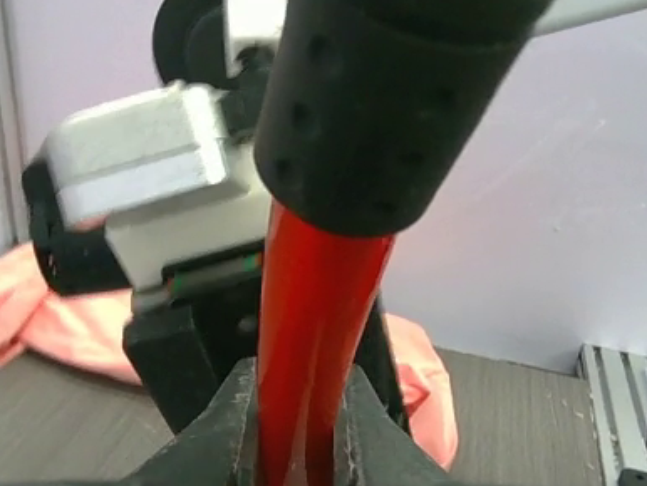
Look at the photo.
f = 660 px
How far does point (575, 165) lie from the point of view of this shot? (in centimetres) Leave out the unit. 68.0
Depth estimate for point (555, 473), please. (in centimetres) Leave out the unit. 55.4
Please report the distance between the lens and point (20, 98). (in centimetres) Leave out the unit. 80.0
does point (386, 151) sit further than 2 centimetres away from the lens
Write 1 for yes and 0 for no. 1
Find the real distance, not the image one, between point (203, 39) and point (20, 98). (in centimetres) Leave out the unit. 68.2
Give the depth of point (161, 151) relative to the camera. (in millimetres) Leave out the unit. 149
